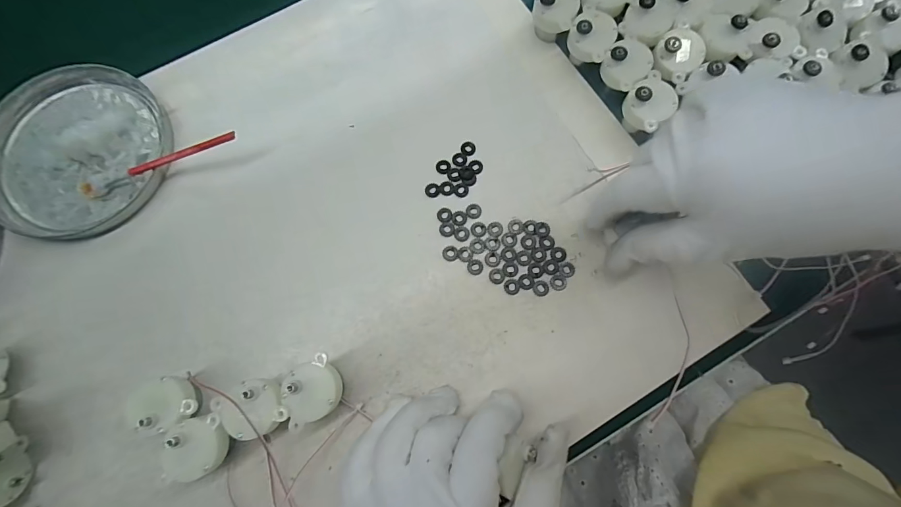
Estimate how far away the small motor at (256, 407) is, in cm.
22.7
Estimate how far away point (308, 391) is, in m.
0.217
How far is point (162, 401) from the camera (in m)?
0.212
